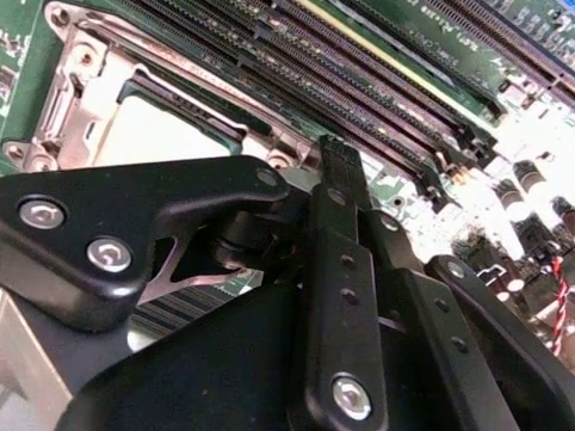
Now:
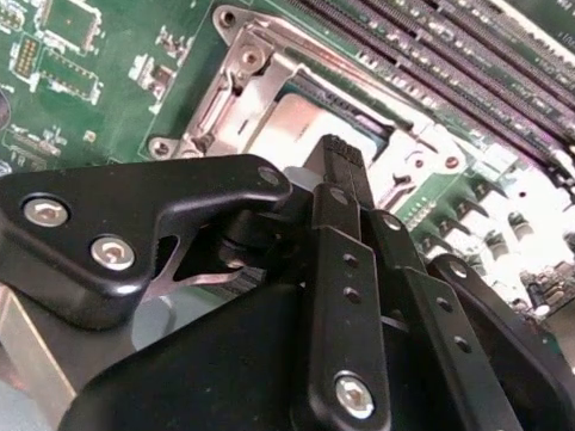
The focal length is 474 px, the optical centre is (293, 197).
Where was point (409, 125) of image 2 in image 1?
[267, 129]
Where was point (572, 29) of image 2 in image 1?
[422, 26]
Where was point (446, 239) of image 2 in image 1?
hidden
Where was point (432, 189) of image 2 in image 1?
hidden
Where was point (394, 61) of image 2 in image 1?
[235, 61]
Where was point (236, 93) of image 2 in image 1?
[79, 95]
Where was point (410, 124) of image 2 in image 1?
[268, 128]
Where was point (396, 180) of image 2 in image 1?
hidden
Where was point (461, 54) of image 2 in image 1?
[308, 53]
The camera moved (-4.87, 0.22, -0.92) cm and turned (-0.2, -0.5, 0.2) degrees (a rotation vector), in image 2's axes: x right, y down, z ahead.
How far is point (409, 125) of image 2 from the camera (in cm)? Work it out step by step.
Same point in image 1: (267, 129)
Lens distortion: small
Without the rotation = (267, 129) rotated by (0.2, 0.5, -0.2) degrees = (271, 127)
Parallax in x = 271 - 409 = -138 px
Pixels from centre = 271 - 293 = -22 px
Depth = (focal length * move right - pixels from centre * move ahead) / parallax = (474 * (-4.87) - (-22) * (-0.92)) / (-138) = (-2308.38 - 20.24) / (-138) = -2328.62 / (-138) = 16.9 cm
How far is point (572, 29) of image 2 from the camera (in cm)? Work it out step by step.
Same point in image 1: (422, 26)
Lens distortion: small
Without the rotation = (422, 26) rotated by (0.2, 0.5, -0.2) degrees = (426, 23)
Parallax in x = 426 - 572 = -146 px
Pixels from centre = 426 - 293 = 133 px
Depth = (focal length * move right - pixels from centre * move ahead) / parallax = (474 * (-4.87) - 133 * (-0.92)) / (-146) = (-2308.38 - (-122.36)) / (-146) = -2186.02 / (-146) = 15.0 cm
